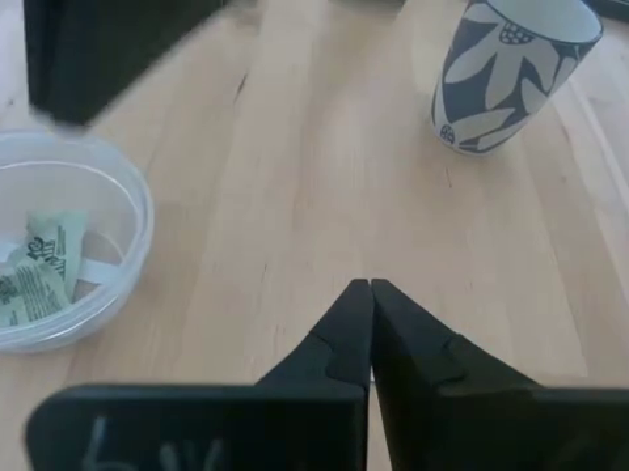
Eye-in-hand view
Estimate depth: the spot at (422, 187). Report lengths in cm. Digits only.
30.5
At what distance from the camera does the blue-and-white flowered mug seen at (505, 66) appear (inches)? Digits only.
10.3
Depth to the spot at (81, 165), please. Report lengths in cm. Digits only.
21.0
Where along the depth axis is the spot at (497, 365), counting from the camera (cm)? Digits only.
6.4
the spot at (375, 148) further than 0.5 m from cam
No.
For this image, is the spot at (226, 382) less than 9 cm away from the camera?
No.
